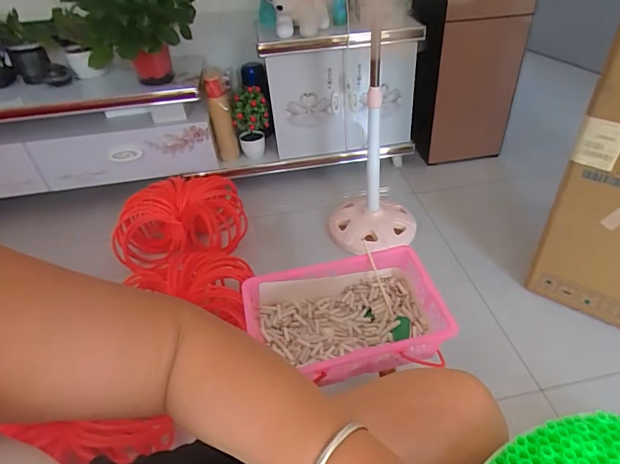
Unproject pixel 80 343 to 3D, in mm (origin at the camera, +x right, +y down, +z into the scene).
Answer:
(-139, 68, 257)

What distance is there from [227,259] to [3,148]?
934 mm

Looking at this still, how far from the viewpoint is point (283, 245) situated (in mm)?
1674

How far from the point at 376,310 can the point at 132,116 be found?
1091 mm

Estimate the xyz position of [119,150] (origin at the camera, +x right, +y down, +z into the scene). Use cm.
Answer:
(-61.9, -26.6, 136.9)

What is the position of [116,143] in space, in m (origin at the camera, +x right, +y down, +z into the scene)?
(-0.625, -0.288, 1.362)

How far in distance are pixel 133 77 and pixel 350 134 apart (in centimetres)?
71.5

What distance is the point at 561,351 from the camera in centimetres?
99.3

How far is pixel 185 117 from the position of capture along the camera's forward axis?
4.346 ft

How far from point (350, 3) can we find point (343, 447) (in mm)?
1252

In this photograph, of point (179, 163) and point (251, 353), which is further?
point (179, 163)

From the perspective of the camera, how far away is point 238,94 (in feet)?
4.510

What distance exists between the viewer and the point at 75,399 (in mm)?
263

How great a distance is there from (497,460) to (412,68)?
1275 millimetres

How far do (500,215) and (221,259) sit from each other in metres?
1.117

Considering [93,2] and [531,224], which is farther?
[531,224]

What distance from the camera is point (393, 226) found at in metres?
1.254

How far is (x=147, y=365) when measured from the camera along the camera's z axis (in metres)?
0.294

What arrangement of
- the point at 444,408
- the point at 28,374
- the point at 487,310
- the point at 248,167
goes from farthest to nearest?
1. the point at 248,167
2. the point at 487,310
3. the point at 444,408
4. the point at 28,374

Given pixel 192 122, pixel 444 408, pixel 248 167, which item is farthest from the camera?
pixel 248 167

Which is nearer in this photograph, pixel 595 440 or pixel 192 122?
pixel 595 440

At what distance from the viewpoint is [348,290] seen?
773mm

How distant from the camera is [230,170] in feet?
4.835
